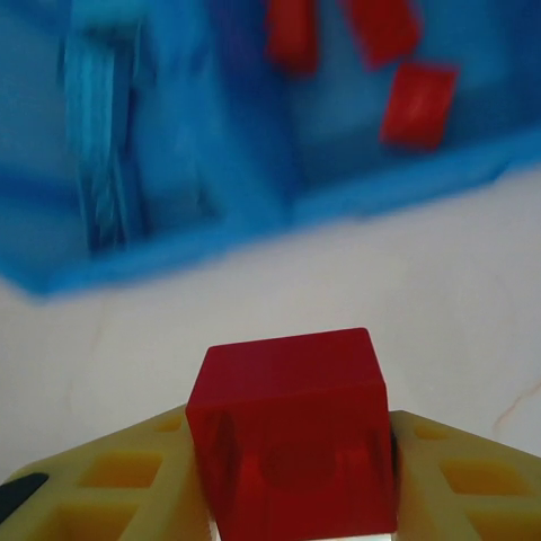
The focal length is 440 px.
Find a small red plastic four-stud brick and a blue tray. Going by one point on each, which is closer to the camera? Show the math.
Small red plastic four-stud brick: pixel (287, 414), depth ≈ 7.2 cm
Blue tray: pixel (234, 154), depth ≈ 17.4 cm
Compare the depths: 7.2 < 17.4
Closer: small red plastic four-stud brick
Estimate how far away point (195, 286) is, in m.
0.29
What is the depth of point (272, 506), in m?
0.08
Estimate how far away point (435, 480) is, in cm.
6.3
